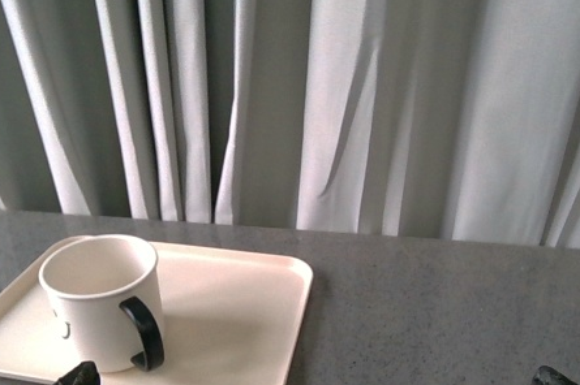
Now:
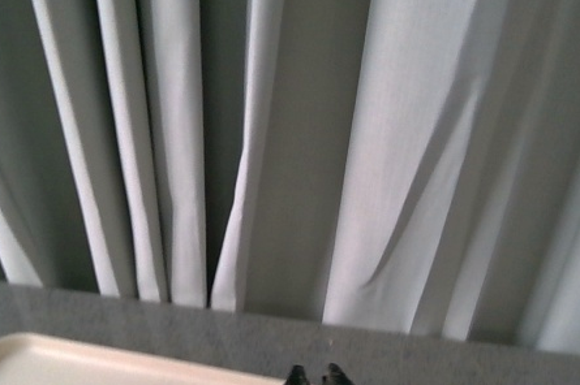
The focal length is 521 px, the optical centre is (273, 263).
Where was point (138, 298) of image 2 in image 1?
[161, 219]
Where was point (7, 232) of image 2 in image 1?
[67, 169]
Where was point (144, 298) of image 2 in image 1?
[165, 219]
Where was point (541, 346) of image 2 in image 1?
[453, 238]
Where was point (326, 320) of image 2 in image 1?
[298, 227]
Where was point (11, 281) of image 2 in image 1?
[66, 213]
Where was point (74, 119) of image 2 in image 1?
[121, 80]
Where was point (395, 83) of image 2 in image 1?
[328, 44]
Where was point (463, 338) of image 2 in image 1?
[395, 234]
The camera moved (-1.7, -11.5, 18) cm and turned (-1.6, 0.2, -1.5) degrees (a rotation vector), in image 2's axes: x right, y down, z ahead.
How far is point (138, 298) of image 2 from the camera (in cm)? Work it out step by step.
Same point in image 1: (161, 219)
Lens distortion: small
Without the rotation = (161, 219) rotated by (1.6, -0.2, 1.5) degrees = (160, 201)
Disparity in y = 201 − 298 = -97 px
Pixels from centre = 201 − 263 = -62 px
Depth = (focal length × move down − pixels from centre × move ahead) / disparity = (521 × (-11.5) − (-62) × 18) / (-97) = (-5991.5 − (-1116)) / (-97) = -4875.5 / (-97) = 50.3 cm
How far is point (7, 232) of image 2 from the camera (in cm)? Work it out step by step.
Same point in image 1: (67, 169)
Lens distortion: small
Without the rotation = (67, 169) rotated by (1.6, -0.2, 1.5) degrees = (66, 148)
Disparity in y = 148 − 232 = -84 px
Pixels from centre = 148 − 263 = -115 px
Depth = (focal length × move down − pixels from centre × move ahead) / disparity = (521 × (-11.5) − (-115) × 18) / (-84) = (-5991.5 − (-2070)) / (-84) = -3921.5 / (-84) = 46.7 cm
